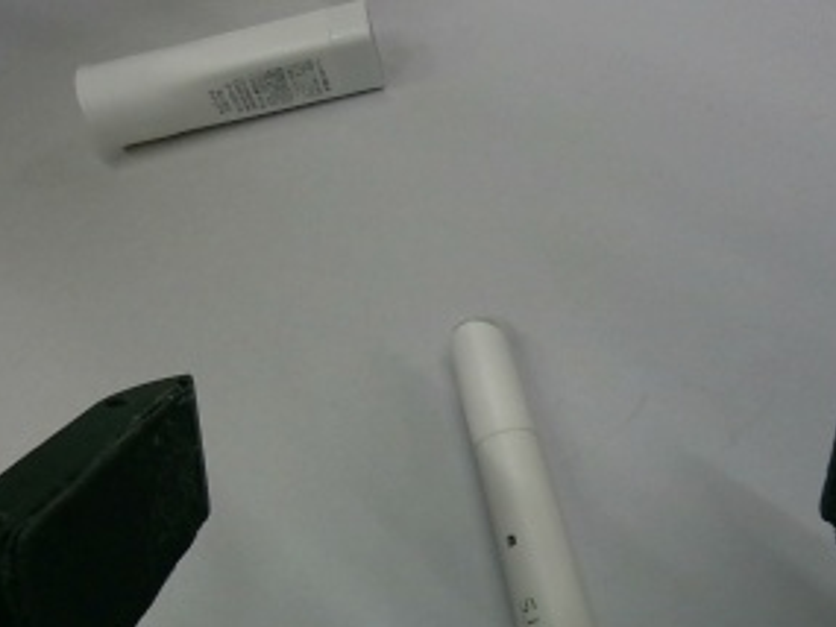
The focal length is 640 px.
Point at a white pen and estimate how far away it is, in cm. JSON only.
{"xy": [517, 496], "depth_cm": 11.4}
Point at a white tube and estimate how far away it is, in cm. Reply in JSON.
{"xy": [227, 77], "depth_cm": 18.5}
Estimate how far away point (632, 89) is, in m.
0.180
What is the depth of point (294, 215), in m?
0.175
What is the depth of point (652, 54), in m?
0.186
